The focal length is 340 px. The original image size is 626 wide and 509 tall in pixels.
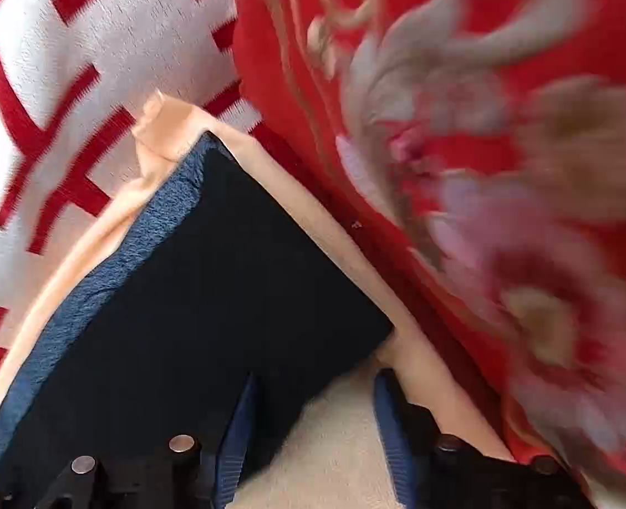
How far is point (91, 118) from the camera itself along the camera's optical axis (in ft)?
0.65

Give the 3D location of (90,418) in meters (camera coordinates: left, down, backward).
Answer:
(0.137, 0.095, -0.161)

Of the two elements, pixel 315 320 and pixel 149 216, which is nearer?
pixel 315 320

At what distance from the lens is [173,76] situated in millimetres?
218

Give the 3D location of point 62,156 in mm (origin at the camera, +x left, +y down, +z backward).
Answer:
(183, -78, -199)

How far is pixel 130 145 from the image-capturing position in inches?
9.11

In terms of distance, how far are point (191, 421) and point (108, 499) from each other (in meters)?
0.10

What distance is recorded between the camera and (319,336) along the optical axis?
0.459 feet

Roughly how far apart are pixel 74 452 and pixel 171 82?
26.6 cm

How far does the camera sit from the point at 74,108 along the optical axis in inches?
7.24

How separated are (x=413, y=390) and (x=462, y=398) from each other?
0.065 feet

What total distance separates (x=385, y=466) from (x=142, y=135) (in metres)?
0.26

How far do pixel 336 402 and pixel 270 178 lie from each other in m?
0.12

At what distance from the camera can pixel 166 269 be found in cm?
17.5

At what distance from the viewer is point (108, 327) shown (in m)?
0.18

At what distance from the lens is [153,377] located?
15.8 cm

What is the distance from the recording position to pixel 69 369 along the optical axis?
0.17m

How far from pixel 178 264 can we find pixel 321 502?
136mm

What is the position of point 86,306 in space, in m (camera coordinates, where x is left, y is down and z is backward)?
(0.145, 0.029, -0.185)

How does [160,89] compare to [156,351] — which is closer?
[156,351]
